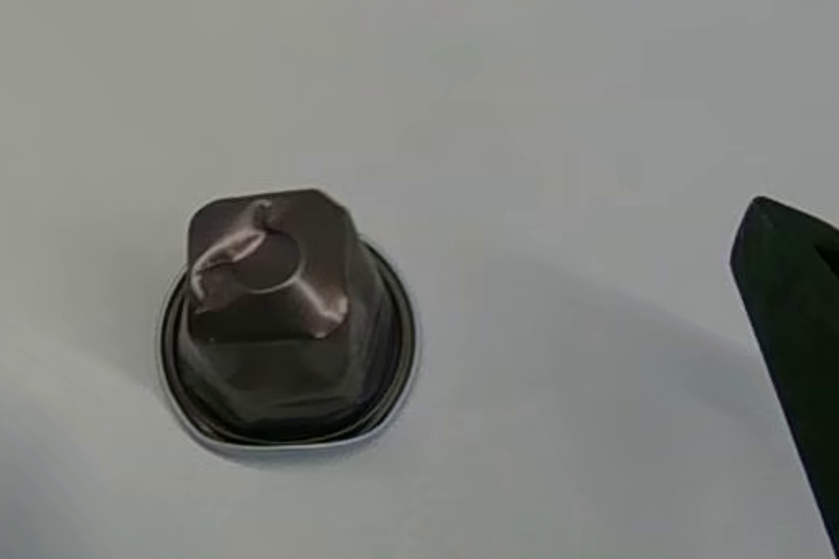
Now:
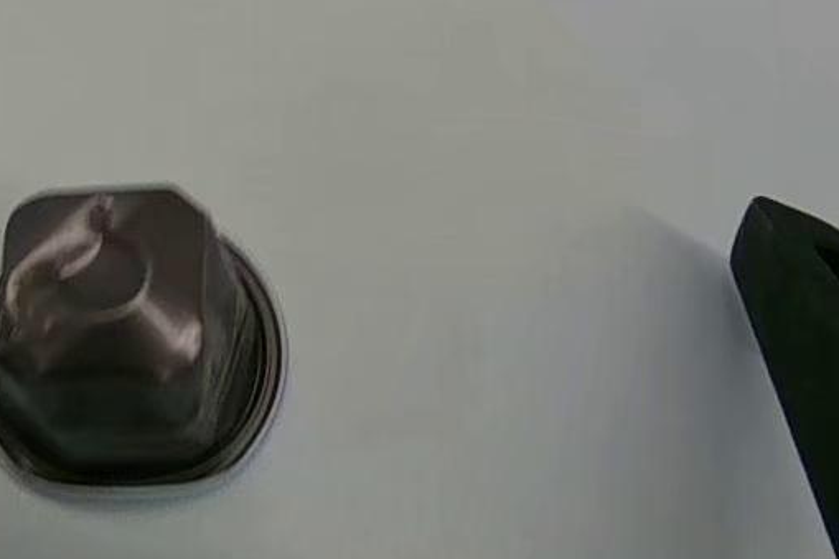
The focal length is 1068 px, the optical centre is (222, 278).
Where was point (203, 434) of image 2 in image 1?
[353, 393]
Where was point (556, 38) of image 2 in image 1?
[646, 53]
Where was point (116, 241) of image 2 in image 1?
[275, 233]
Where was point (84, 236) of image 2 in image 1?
[251, 230]
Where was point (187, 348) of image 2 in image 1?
[335, 316]
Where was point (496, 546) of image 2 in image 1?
[612, 487]
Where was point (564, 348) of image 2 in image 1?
[666, 318]
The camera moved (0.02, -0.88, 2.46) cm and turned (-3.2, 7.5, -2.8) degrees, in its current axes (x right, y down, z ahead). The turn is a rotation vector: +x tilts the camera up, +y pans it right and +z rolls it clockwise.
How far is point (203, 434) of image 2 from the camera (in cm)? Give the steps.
In image 1: (353, 393)
Lens distortion: small
Corrected for the turn = (353, 393) rotated by (3.2, -7.5, 2.8) degrees = (208, 335)
Parallax in y = 335 - 434 = -99 px
Pixels from centre = 335 - 278 = 57 px
Depth = (focal length × move down - pixels from centre × move ahead) / parallax = (1068 × (-0.88) - 57 × 2.46) / (-99) = (-939.84 - 140.22) / (-99) = -1080.06 / (-99) = 10.9 cm
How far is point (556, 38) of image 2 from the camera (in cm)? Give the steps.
In image 1: (646, 53)
Lens distortion: small
Corrected for the turn = (646, 53) rotated by (3.2, -7.5, 2.8) degrees = (507, 18)
Parallax in x = 507 - 556 = -49 px
Pixels from centre = 507 - 222 = 285 px
Depth = (focal length × move right - pixels from centre × move ahead) / parallax = (1068 × 0.02 - 285 × 2.46) / (-49) = (21.36 - 701.1) / (-49) = -679.74 / (-49) = 13.9 cm
